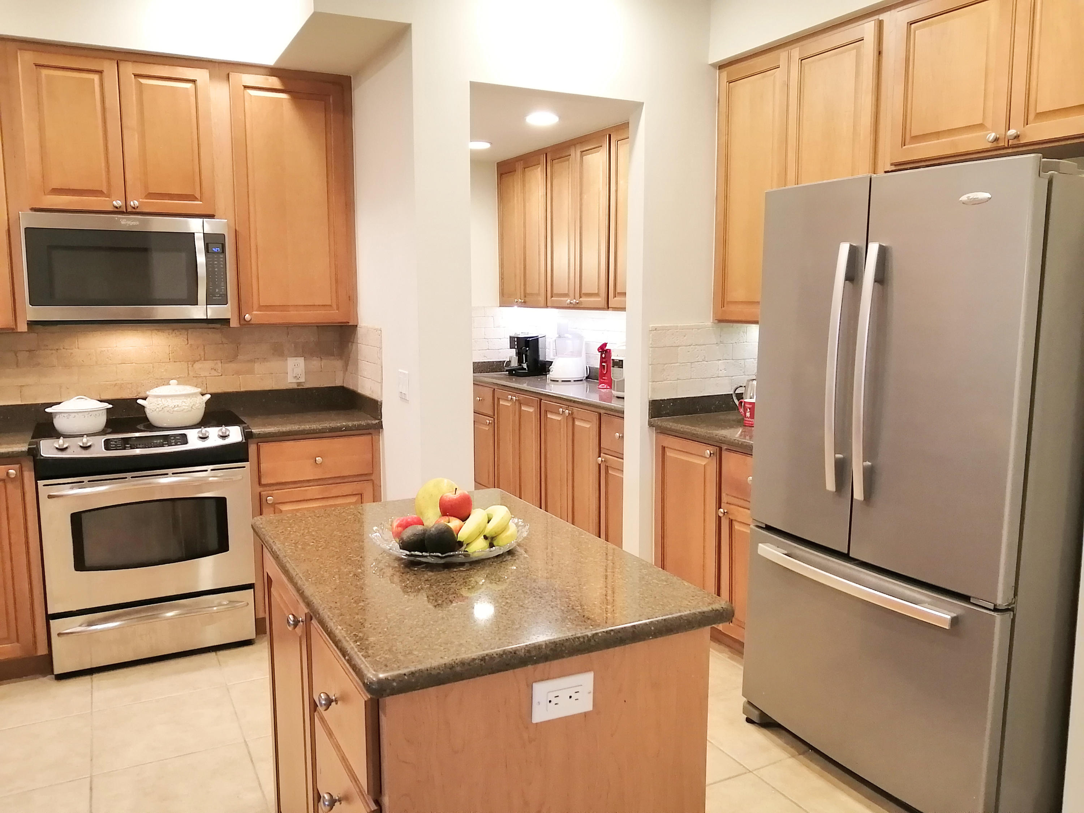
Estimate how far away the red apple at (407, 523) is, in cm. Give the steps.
Opposite edges: (392, 535), (421, 518)
Physical size ≈ 7.4 cm
Size in the image = √((421 − 392)² + (535 − 518)²) = 34 px
Focal length ≈ 850 px
Depth = focal length × physical size / size in the image = 850 × 7.4 / 34 = 185.0 cm
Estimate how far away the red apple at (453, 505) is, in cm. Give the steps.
Opposite edges: (439, 505), (472, 505)
Physical size ≈ 7.2 cm
Size in the image = 472 − 439 = 33 px
Depth = focal length × physical size / size in the image = 850 × 7.2 / 33 = 185.5 cm
